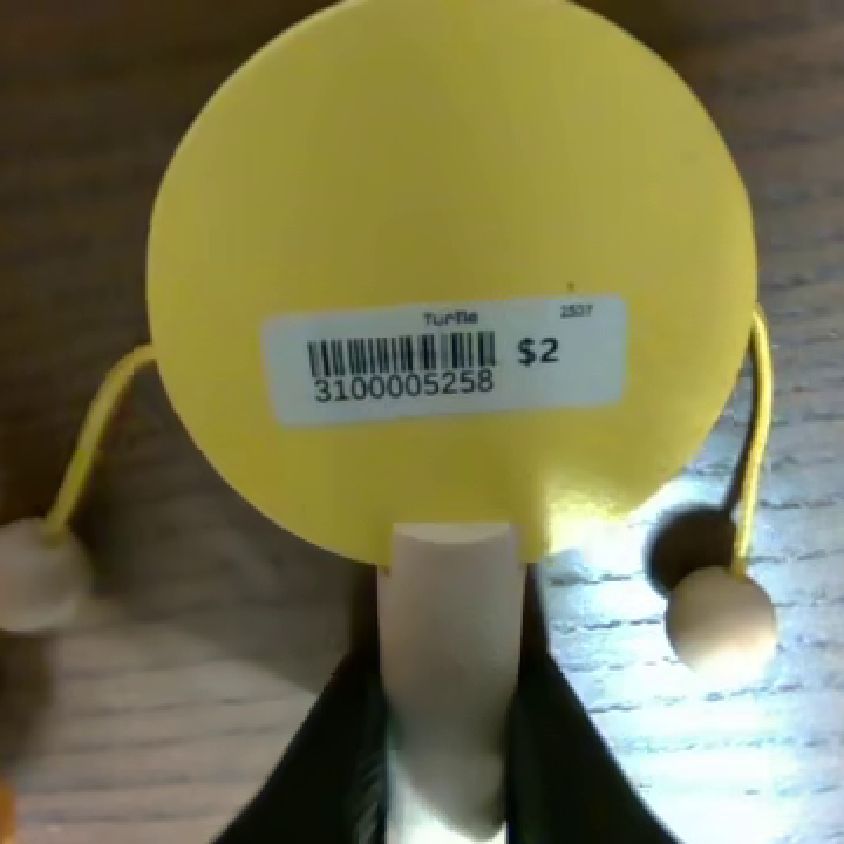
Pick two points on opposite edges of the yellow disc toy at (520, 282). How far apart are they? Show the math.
True size ≈ 4.9 cm
Edges: (148, 282), (753, 282)
Size in the image = 753 − 148 = 605 px
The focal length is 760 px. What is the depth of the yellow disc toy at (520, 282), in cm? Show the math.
Depth = focal length × true size / size in the image = 760 × 4.9 / 605 = 6.2 cm
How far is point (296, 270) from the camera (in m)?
0.060
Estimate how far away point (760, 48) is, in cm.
6.1
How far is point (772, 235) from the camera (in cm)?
6.8
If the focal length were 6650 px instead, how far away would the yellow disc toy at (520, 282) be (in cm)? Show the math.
Depth = focal length × true size / size in the image = 6650 × 4.9 / 605 = 53.9 cm
